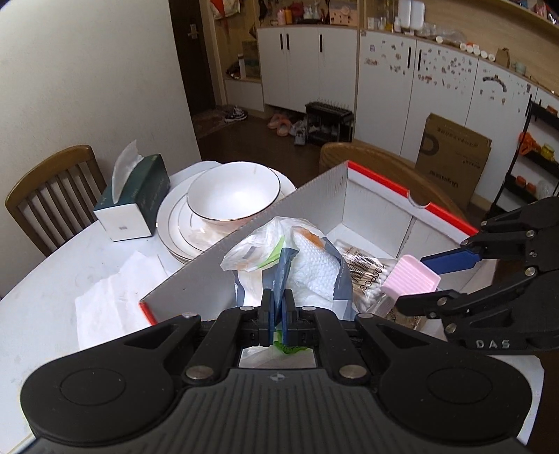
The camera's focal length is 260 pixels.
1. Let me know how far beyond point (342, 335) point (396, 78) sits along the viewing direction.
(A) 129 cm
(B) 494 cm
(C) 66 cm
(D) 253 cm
A
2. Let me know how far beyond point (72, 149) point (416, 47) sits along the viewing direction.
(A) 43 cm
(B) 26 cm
A
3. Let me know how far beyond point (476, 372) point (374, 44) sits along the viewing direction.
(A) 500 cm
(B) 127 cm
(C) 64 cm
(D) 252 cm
B
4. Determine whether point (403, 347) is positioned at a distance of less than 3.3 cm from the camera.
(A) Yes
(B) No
B
